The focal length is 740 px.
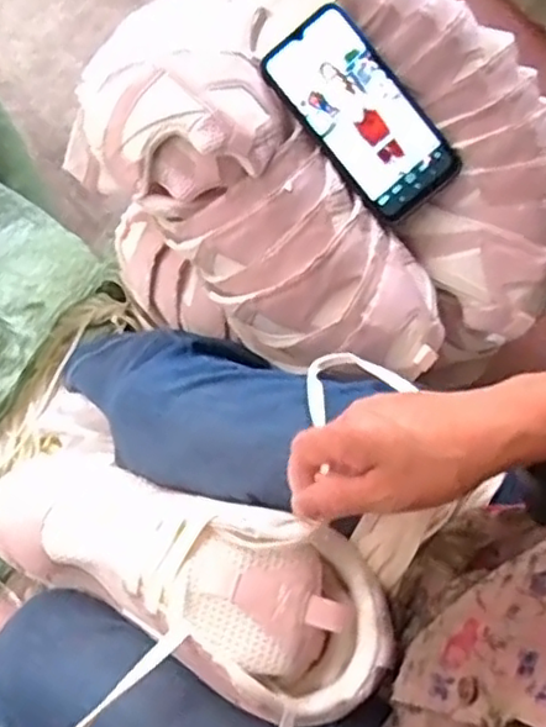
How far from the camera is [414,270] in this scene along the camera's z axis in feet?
1.95

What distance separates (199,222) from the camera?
58.3 cm

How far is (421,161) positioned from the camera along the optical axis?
58.5 cm

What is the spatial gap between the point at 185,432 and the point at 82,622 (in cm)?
12.7

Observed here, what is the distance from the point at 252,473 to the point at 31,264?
1.661 ft

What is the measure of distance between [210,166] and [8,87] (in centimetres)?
69.1

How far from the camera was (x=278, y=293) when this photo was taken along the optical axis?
55.7cm

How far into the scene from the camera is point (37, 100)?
3.605 ft

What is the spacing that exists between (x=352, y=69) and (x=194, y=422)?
304 mm

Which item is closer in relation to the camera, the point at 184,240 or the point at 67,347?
the point at 184,240

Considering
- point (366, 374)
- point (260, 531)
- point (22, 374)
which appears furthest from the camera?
point (22, 374)

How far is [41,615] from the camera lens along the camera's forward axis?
451 millimetres

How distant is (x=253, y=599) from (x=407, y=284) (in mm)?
276

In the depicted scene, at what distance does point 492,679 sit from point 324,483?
0.394 feet

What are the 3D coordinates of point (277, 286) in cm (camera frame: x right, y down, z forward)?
(0.3, -5.8, 55.8)

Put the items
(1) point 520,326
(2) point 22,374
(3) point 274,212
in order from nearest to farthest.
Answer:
(3) point 274,212
(1) point 520,326
(2) point 22,374

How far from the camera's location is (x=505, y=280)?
616 millimetres

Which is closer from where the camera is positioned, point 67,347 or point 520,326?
point 520,326

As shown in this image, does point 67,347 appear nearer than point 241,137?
No

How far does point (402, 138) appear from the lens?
0.58 m

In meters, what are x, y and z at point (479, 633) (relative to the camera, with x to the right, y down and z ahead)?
(0.095, 0.125, 0.353)

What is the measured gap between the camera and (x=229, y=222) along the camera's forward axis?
561 millimetres

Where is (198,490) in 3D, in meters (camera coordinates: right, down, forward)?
(-0.048, 0.081, 0.476)
